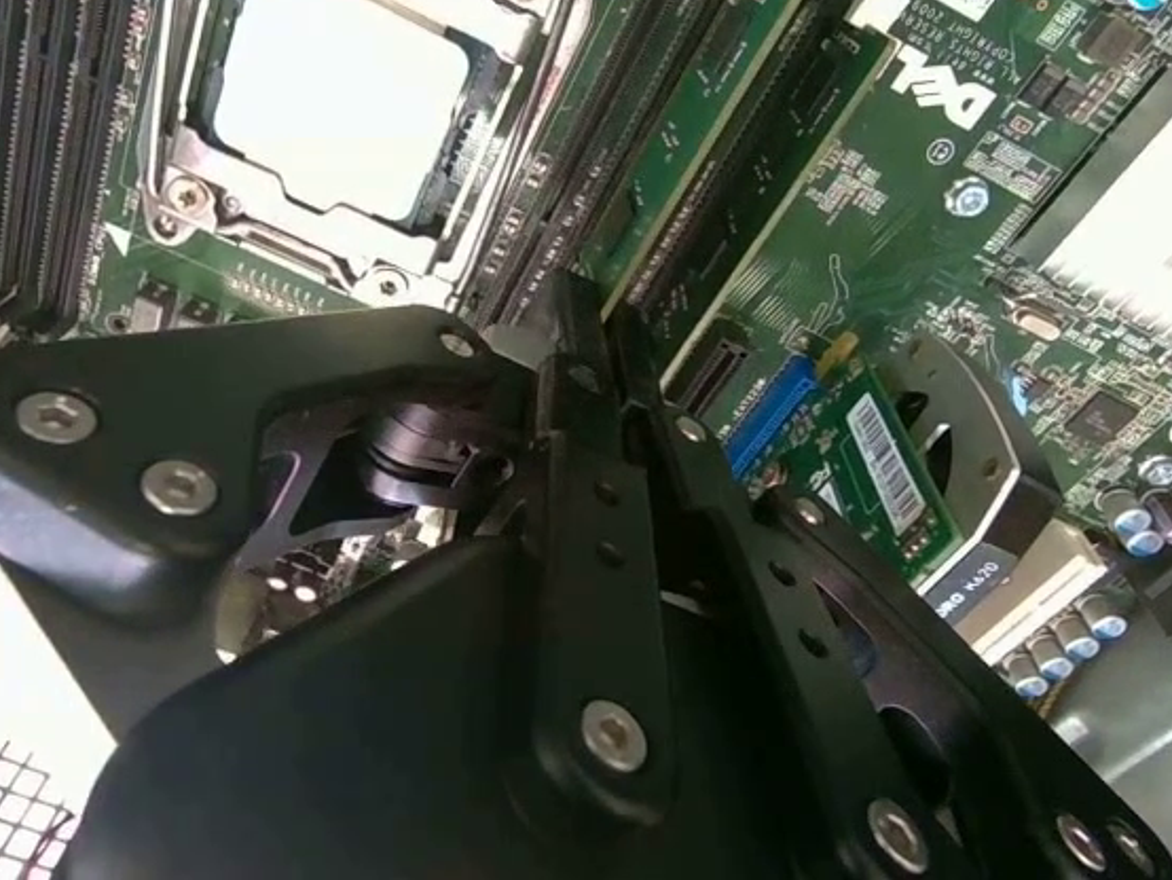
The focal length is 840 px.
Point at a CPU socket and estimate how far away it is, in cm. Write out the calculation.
Pixel: (371, 34)
Edges: (152, 61), (550, 102)
Size in pixels = sqrt((550 - 152)^2 + (102 - 61)^2) = 400 px
True size ≈ 7.9 cm
Depth = focal length * true size / size in pixels = 840 * 7.9 / 400 = 16.6 cm
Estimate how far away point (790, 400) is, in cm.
18.5
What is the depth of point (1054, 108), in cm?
15.6
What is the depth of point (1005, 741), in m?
0.090
